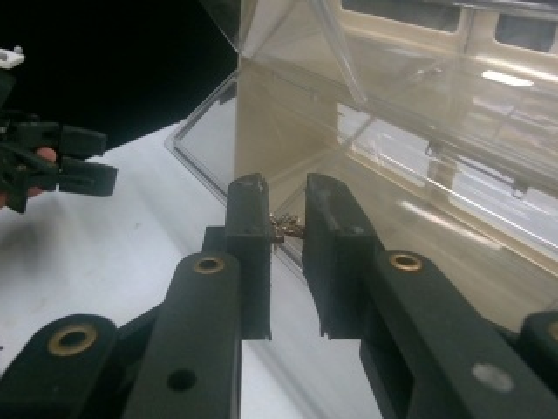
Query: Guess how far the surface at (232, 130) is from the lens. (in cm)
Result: ~30.5cm.
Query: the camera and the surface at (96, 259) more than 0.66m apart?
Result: No.
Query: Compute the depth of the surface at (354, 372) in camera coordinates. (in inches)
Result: ~9.4in.
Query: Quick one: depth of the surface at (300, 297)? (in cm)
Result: ~28.2cm.
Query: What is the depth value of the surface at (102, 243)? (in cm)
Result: ~33.9cm.
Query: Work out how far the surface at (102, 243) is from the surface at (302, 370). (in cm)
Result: ~21.5cm.
